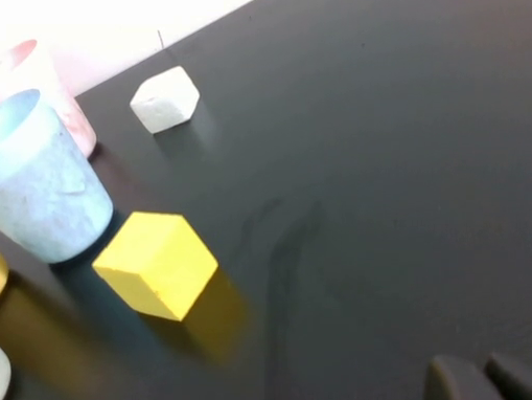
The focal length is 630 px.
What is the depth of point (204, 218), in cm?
31.0
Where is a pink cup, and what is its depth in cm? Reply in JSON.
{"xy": [25, 67], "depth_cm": 41.9}
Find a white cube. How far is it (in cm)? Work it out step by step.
Pixel: (164, 102)
Edges: (137, 115), (194, 86)
Size in the image = √((194 - 137)² + (115 - 86)²) = 64 px
True size ≈ 4.1 cm
Distance from the camera = focal length × true size / size in the image = 630 × 4.1 / 64 = 40.4 cm
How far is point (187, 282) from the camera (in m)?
0.266
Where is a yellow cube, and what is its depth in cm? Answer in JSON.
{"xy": [157, 263], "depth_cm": 25.2}
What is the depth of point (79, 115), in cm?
43.9
